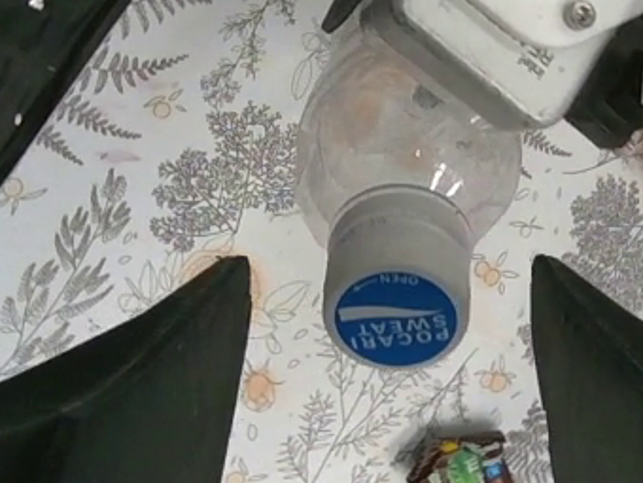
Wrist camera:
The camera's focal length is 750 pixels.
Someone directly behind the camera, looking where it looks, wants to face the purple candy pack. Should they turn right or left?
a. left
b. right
b.

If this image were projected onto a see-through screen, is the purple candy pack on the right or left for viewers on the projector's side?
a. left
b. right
b.

